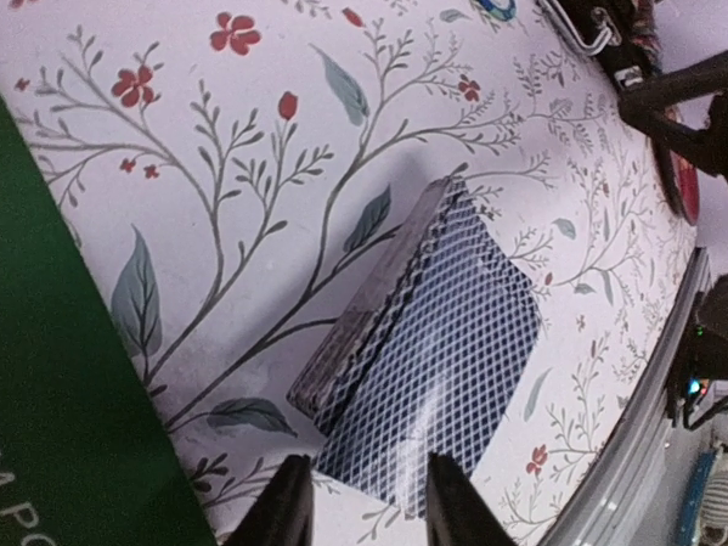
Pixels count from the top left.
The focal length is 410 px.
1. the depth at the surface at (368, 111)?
5.3 inches
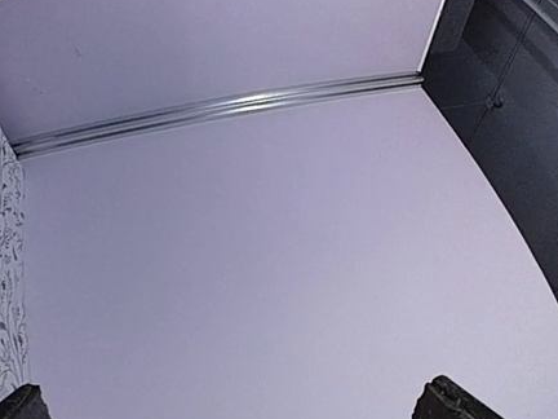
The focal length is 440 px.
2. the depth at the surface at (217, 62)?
32.1 inches
